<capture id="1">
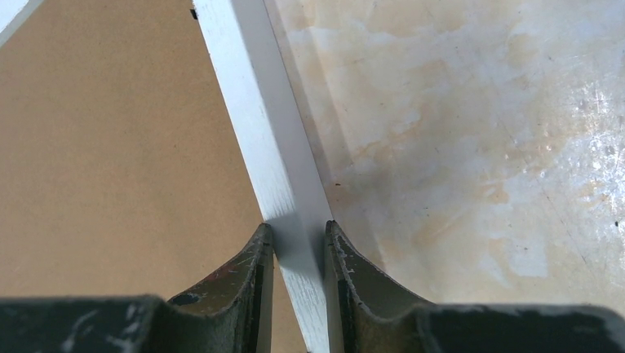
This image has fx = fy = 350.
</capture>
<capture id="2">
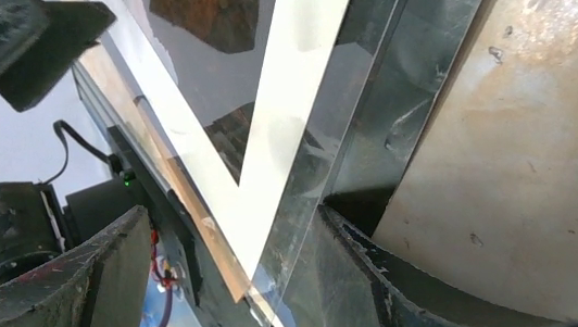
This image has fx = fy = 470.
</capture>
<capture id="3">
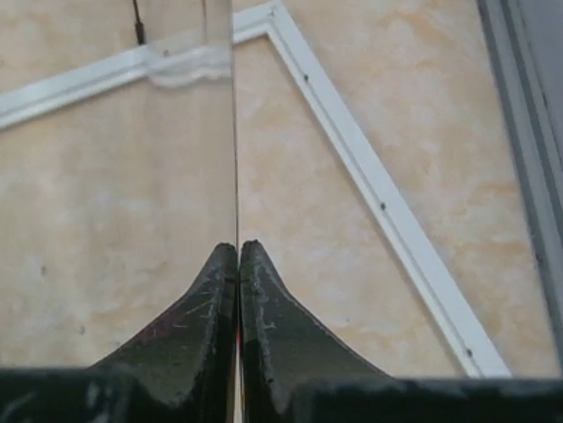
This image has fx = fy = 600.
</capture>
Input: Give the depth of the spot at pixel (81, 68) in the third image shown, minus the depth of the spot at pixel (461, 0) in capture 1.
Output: 380 mm
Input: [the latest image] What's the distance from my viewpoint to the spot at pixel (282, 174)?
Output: About 493 mm
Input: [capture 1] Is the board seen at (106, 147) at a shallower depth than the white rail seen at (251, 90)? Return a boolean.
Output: False
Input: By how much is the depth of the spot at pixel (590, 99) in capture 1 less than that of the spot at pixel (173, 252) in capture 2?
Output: 256 mm
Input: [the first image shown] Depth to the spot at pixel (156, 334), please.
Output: About 38 mm
